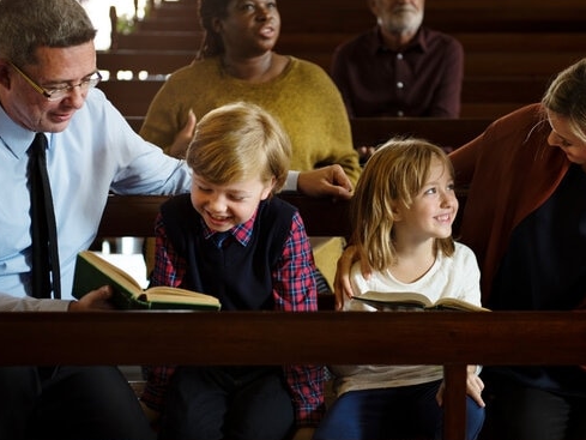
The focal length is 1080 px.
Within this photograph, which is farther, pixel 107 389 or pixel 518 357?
pixel 107 389

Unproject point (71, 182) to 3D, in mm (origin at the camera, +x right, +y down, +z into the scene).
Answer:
(-555, -93, 2696)

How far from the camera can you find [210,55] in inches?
155

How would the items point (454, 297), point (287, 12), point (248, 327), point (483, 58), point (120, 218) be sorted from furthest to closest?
point (287, 12), point (483, 58), point (120, 218), point (454, 297), point (248, 327)

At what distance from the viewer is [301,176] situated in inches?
116

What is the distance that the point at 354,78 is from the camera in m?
4.85

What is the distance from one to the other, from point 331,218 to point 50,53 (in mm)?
899

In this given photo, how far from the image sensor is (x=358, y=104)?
4.87 metres

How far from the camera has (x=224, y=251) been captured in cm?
253

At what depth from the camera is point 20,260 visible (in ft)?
8.50

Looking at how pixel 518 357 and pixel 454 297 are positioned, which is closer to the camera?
pixel 518 357

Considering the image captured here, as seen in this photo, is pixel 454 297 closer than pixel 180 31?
Yes

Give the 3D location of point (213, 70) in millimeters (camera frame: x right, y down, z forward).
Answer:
(-282, -534, 3840)

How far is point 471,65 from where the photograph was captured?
6.29 meters

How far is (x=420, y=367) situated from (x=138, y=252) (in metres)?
3.77

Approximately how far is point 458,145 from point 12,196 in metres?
2.07

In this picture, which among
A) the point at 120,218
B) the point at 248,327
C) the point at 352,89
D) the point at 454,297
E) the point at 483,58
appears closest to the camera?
the point at 248,327

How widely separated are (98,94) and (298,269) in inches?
30.2

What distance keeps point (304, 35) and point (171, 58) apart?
1213 millimetres

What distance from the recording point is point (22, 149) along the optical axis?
2563mm

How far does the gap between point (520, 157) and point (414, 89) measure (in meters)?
2.17

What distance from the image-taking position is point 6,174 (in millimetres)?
2546

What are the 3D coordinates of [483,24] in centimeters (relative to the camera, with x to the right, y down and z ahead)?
(135, -138, 763)
